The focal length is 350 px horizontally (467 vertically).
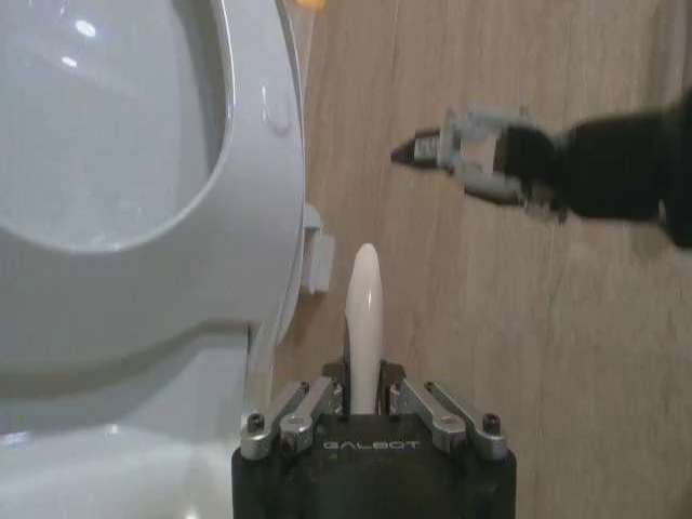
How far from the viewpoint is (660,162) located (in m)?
0.205

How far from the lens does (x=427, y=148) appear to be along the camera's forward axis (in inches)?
10.99

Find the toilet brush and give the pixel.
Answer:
(363, 309)

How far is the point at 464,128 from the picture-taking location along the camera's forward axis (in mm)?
254

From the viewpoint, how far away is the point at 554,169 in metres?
0.241
